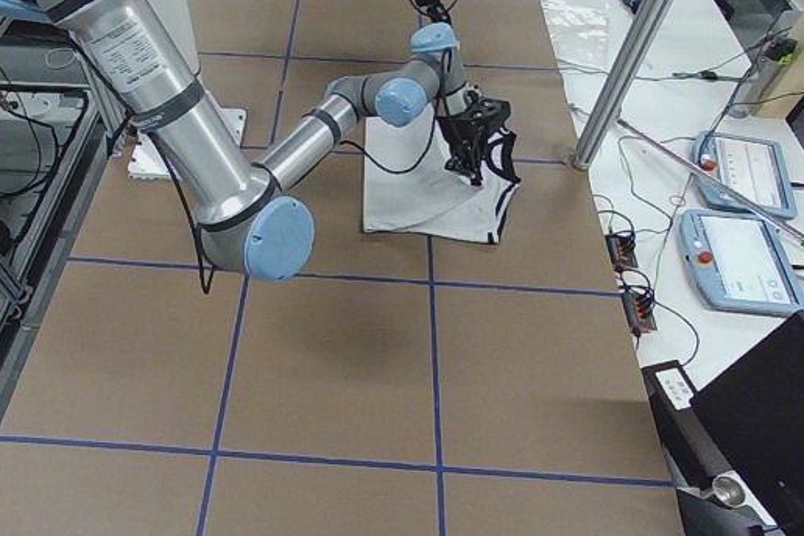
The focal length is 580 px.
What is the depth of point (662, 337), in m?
1.285
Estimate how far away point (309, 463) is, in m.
1.012
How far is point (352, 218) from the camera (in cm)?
134.5
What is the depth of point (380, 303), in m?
1.209
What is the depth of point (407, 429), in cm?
105.1
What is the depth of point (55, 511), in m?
0.964
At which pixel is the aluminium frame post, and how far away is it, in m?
(655, 21), 1.113 m
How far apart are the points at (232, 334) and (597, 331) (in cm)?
74.1
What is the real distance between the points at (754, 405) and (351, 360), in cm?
65.9
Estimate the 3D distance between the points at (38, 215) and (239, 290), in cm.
148.5
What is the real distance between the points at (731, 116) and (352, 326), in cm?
139.1
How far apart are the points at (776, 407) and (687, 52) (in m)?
1.561
